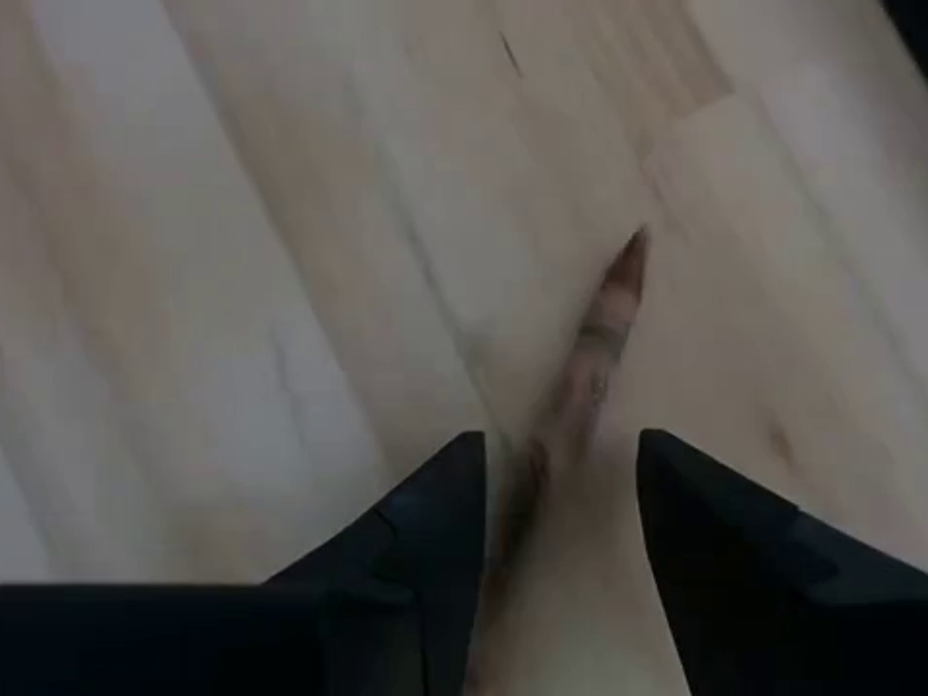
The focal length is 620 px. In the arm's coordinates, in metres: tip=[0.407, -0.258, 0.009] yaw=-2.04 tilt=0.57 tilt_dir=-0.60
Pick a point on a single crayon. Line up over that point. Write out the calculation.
Single crayon: at (598, 348)
Where the gripper would land: (562, 456)
Error right in the picture ≈ 0.007 m
Error up in the picture ≈ 0.020 m
Picture right, in the arm's axes = (cos(yaw), sin(yaw)) = (cos(-2.04), sin(-2.04)) = (-0.452, -0.892)
Picture up, in the arm's axes = (-sin(yaw), cos(yaw)) = (0.892, -0.452)
Move = error right · picture right + error up · picture up = 0.007 · (-0.452, -0.892) + 0.020 · (0.892, -0.452) = (0.015, -0.015) m
Goal = tip + move = (0.407, -0.258) + (0.015, -0.015) = (0.422, -0.273) m
Length of the move = √(0.015² + (-0.015)²) = 0.021 m
Already lined up (within 0.02 m)? 0.021 ≥ 0.02, so no
